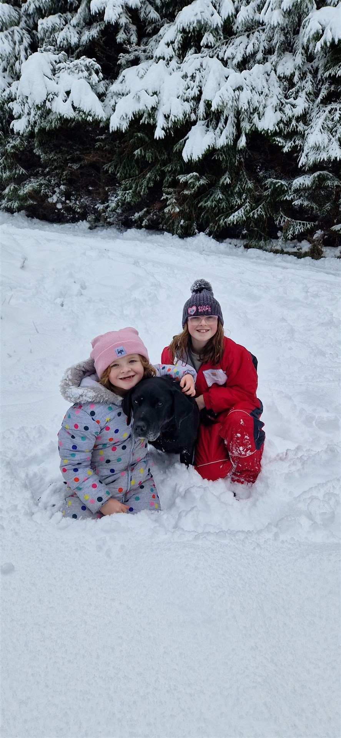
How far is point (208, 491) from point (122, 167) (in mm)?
7204

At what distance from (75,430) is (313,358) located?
280 centimetres

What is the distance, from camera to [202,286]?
8.77ft

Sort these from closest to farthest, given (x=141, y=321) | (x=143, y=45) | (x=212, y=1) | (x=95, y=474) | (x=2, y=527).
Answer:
(x=2, y=527)
(x=95, y=474)
(x=141, y=321)
(x=212, y=1)
(x=143, y=45)

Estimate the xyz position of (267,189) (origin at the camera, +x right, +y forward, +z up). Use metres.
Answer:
(1.73, 7.12, 3.21)

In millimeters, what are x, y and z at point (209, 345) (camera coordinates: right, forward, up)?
(251, 2572, 150)

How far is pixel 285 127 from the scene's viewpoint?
21.1 feet

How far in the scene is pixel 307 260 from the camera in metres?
6.91

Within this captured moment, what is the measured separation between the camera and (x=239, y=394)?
246cm

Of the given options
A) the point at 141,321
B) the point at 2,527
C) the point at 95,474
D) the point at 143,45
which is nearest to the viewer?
the point at 2,527

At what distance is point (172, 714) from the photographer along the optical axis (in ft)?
3.82

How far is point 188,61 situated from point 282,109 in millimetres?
1713

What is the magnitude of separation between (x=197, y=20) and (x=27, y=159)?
14.3 ft

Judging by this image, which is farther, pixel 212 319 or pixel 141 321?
pixel 141 321

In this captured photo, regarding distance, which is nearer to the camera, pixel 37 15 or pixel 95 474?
pixel 95 474

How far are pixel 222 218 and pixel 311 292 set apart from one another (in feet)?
9.27

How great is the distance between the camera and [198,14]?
613cm

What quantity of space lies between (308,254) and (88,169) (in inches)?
190

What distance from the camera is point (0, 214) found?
894 centimetres

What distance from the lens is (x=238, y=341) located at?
4.42m

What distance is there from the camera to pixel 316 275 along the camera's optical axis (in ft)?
19.3

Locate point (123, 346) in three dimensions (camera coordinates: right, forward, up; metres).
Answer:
(-0.25, 2.08, 0.12)

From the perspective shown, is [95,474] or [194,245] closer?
[95,474]
